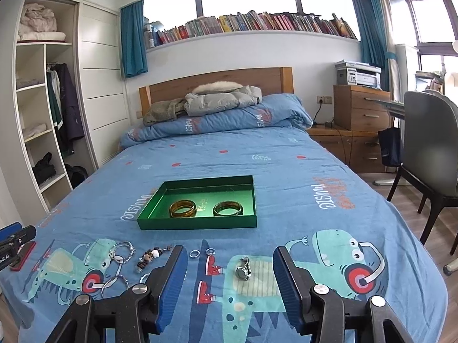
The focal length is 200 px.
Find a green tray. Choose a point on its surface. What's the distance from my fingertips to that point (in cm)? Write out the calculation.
Where the fingertips would meet: at (231, 252), depth ≈ 12.9 cm
Green tray: at (209, 191), depth ≈ 63.8 cm
Ahead = object depth − fingertip depth = 63.8 − 12.9 = 50.9 cm
Right of the fingertips ≈ -6.6 cm
Down from the fingertips ≈ -5.4 cm
Distance = √(ahead² + right² + down²) = √(50.9² + (-6.6)² + (-5.4)²) = 51.6 cm
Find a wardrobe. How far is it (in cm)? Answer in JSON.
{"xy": [100, 117], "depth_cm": 150.9}
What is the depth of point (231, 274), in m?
0.356
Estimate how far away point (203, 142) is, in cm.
125.0
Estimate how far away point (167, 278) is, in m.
0.083
